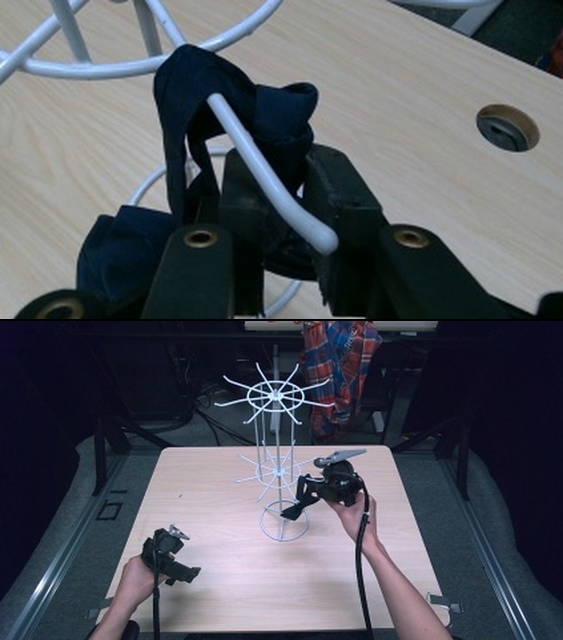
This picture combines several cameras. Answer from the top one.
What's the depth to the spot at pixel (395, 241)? Approximately 73 millimetres.
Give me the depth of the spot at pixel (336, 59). Approximately 382 millimetres.
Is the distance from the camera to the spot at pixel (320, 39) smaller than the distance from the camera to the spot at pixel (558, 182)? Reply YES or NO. NO.
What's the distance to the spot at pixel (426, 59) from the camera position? Approximately 387 millimetres.
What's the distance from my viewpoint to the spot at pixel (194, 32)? Approximately 395 millimetres.
